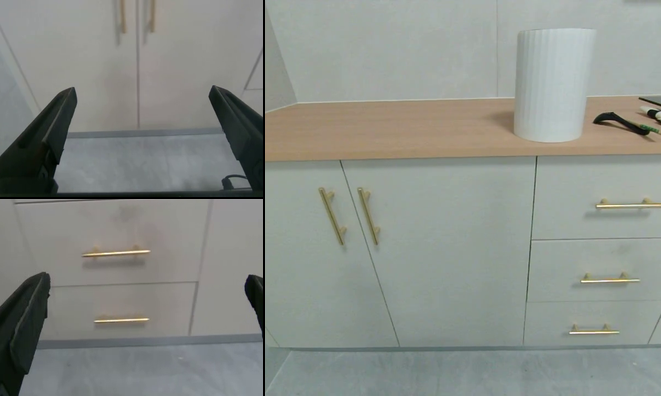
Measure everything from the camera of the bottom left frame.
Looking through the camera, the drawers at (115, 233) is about 60 centimetres away.
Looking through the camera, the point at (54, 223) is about 57 centimetres away.
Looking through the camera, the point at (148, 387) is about 76 centimetres away.
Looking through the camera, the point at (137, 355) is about 85 centimetres away.
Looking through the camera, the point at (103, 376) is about 80 centimetres away.
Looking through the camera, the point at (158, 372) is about 80 centimetres away.
